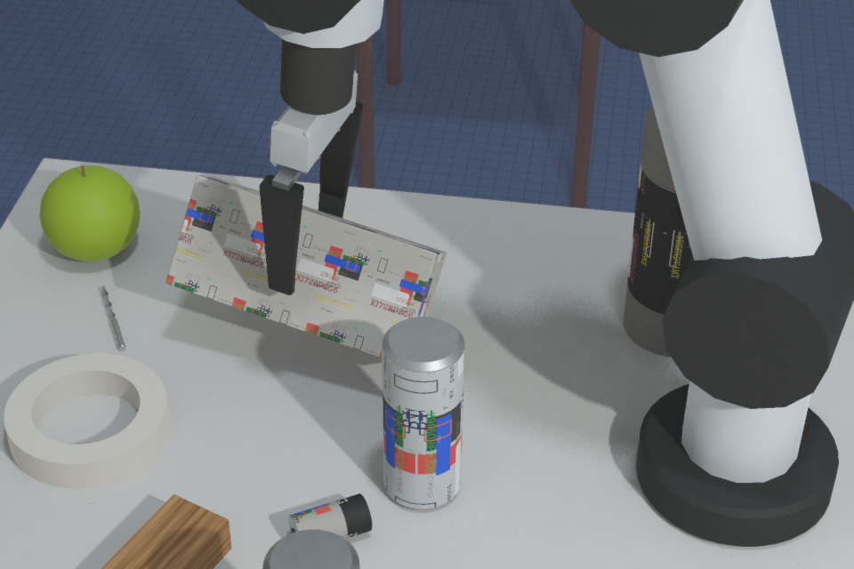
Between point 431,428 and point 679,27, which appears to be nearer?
point 679,27

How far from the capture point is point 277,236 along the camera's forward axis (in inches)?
41.57

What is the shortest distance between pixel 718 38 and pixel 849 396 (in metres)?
0.399

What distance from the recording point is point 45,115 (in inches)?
118.19

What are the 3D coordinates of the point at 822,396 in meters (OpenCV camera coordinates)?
(0.292, 0.083, 1.151)

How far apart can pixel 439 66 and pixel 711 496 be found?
2.214 m

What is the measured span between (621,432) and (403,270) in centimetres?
19.5

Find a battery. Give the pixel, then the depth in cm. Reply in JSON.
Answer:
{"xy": [335, 517], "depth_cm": 102.1}

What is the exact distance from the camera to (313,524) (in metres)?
1.016

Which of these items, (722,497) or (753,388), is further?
(722,497)

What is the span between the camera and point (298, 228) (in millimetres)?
1053

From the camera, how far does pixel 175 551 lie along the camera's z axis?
99.3 centimetres

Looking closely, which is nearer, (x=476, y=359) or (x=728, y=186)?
(x=728, y=186)

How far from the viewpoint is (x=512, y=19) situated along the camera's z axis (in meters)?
3.306

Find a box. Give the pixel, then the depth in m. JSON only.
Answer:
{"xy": [330, 272], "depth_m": 1.121}

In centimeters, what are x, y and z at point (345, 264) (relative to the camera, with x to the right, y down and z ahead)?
(-5.8, -1.4, 111.8)

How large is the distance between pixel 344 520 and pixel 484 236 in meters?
0.354

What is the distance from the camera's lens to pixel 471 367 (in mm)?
1173

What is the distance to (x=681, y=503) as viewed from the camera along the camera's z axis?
1.030 m
